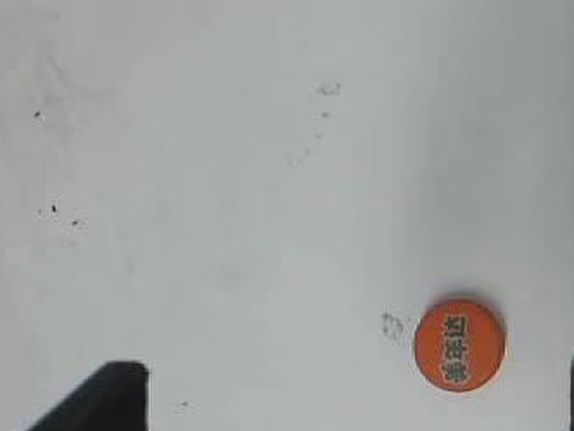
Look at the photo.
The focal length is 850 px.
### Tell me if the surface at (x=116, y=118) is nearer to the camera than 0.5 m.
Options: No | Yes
Yes

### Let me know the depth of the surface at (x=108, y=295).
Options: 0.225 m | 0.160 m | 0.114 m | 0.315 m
0.315 m

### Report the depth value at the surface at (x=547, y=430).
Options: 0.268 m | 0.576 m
0.268 m

